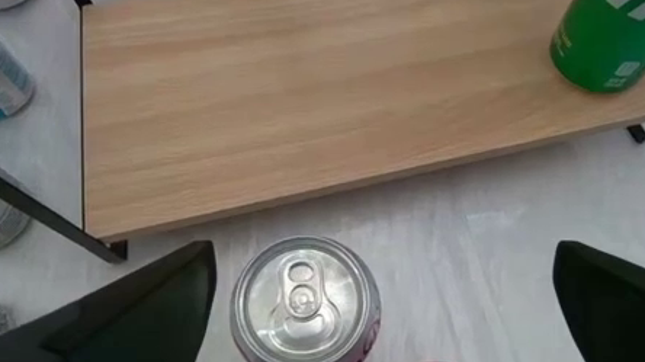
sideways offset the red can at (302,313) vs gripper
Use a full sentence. Measured left/right from the fingertips, the red can at (302,313) sits 0.025 metres to the left.
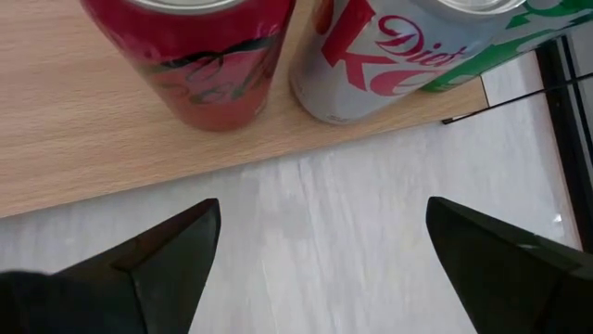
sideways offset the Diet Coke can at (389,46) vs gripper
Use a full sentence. Measured left/right from the fingertips, the Diet Coke can at (389,46) sits 0.021 metres to the right.
